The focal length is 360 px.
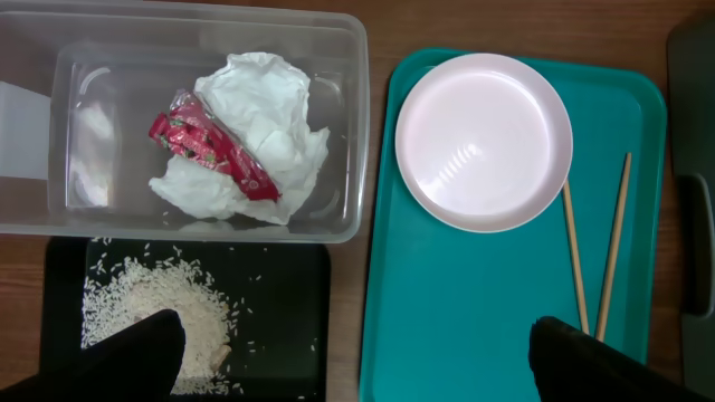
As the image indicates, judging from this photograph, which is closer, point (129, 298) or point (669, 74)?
point (129, 298)

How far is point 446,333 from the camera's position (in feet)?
1.28

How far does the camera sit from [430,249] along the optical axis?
392mm

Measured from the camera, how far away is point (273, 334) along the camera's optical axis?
383mm

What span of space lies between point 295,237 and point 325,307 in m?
0.12

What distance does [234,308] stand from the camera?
0.38m

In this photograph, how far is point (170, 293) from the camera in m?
0.38

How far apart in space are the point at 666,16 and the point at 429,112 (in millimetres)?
299

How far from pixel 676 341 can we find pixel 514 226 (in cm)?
23.3

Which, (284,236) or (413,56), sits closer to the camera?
(284,236)

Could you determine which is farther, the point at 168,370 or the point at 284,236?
the point at 284,236

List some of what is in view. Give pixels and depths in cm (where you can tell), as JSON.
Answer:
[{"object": "clear tub", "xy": [67, 112]}, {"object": "red shiny wrapper", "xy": [207, 145], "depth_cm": 35.2}, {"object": "black tray", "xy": [279, 302], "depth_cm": 38.4}, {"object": "crumpled white napkin", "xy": [263, 123], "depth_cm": 35.5}]

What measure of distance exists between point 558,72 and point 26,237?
1.957 feet

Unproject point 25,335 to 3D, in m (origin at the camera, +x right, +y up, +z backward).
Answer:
(-0.348, -0.139, -0.375)

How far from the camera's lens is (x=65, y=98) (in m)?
0.36

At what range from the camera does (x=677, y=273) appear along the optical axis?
1.324 feet

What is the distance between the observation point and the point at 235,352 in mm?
381

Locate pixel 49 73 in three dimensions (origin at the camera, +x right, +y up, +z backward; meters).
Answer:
(-0.300, 0.125, -0.348)
